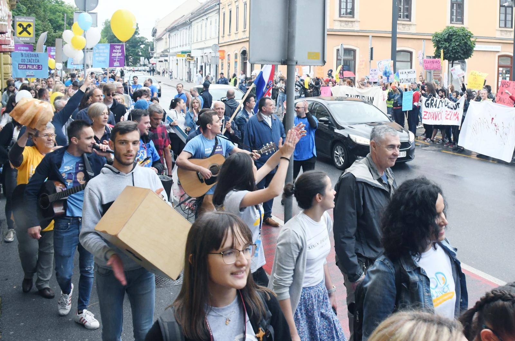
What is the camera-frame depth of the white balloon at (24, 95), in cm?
1135.9
